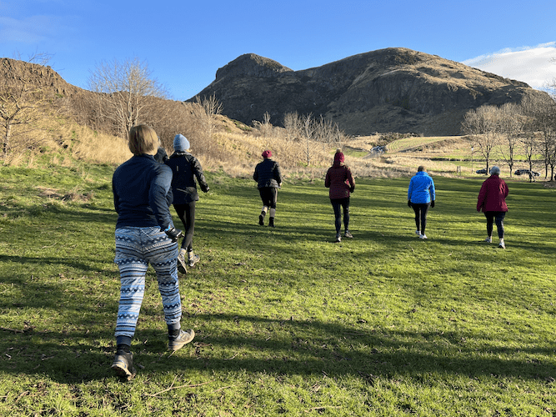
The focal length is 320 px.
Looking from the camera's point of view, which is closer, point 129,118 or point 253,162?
point 129,118

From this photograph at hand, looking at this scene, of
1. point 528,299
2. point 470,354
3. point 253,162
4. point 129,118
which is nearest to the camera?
point 470,354

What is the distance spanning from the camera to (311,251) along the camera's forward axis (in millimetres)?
7578

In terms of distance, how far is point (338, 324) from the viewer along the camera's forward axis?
419cm

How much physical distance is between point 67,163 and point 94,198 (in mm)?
5000

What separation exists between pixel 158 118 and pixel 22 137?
14.6 m

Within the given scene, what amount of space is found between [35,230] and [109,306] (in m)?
4.50

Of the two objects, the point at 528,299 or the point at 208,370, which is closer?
the point at 208,370

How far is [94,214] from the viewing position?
9288 mm

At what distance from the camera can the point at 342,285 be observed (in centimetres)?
558

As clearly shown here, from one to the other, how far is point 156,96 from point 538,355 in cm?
2823

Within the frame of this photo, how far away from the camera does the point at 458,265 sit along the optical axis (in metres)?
7.10

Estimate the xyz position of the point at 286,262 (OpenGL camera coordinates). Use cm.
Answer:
(18, -112, -669)

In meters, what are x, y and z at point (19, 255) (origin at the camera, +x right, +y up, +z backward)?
(-4.49, -0.82, -5.67)

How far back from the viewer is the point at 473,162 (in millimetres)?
68339

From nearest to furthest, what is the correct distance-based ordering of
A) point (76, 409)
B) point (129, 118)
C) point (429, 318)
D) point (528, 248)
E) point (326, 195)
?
point (76, 409)
point (429, 318)
point (528, 248)
point (326, 195)
point (129, 118)

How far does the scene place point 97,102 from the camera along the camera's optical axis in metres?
25.5

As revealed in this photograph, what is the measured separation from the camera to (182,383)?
2.91m

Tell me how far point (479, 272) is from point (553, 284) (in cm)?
123

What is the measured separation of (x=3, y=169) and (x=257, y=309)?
12.0 metres

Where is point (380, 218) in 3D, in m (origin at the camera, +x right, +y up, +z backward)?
(3.99, -0.41, -12.45)

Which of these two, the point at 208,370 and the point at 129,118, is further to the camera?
the point at 129,118

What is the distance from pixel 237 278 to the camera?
5.61 m
